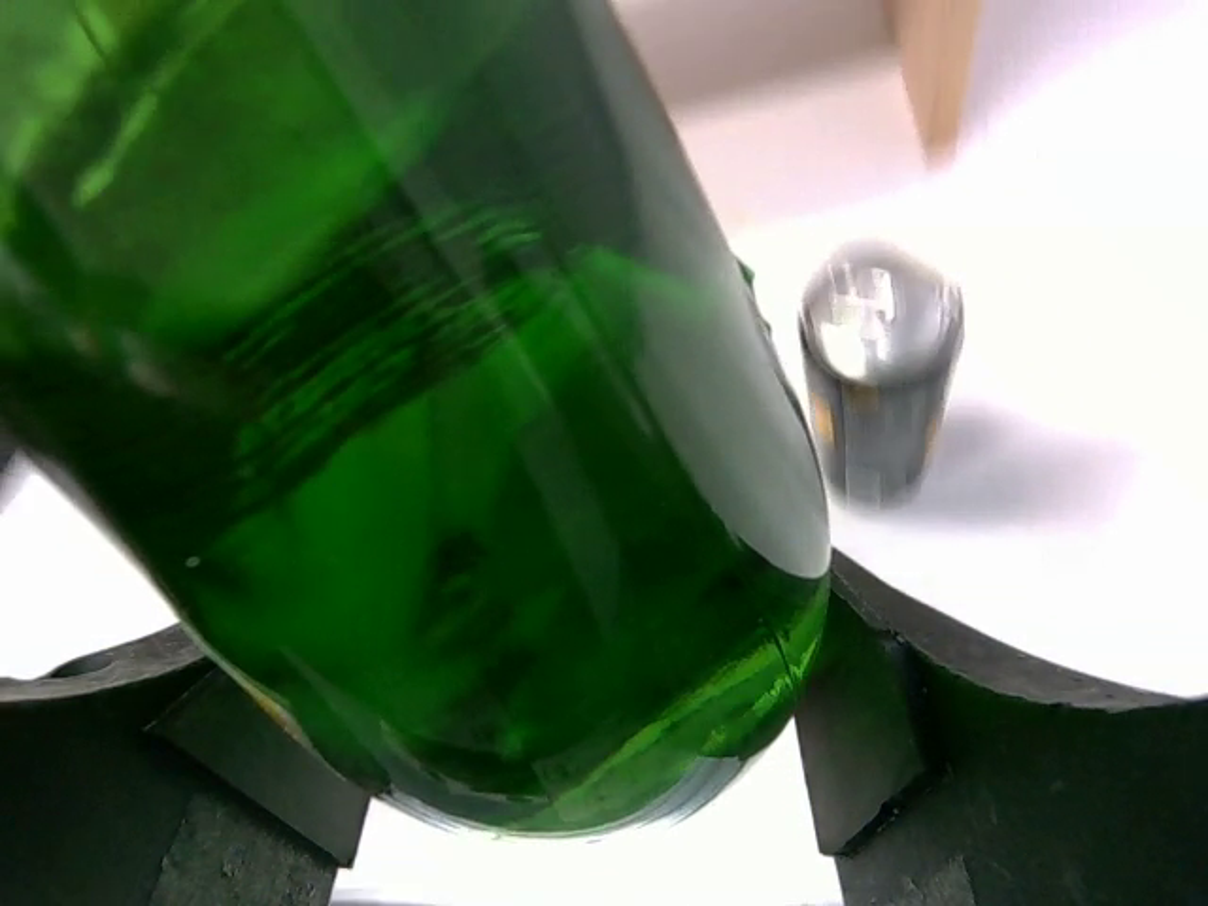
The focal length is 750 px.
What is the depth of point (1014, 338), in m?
0.395
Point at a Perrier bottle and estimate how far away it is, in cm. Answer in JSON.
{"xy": [384, 338], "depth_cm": 5.7}
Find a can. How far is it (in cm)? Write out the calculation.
Location: (882, 319)
Edges: (804, 356), (946, 393)
Apparent size = sqrt((946 - 804)^2 + (393 - 356)^2) = 147 px
Real size: about 5.6 cm
Depth = focal length * real size / apparent size = 750 * 5.6 / 147 = 28.6 cm
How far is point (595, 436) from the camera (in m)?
0.064
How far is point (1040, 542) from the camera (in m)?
0.358
